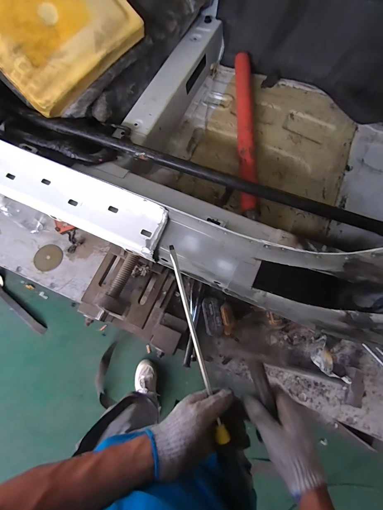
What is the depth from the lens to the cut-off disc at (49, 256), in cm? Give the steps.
Edge pixels: (33, 258), (62, 258)
Physical size parallel to the image plane: about 10.7 cm
Size in the image = 62 - 33 = 29 px
Focal length: about 260 px
Depth = focal length * physical size / size in the image = 260 * 10.7 / 29 = 95.9 cm
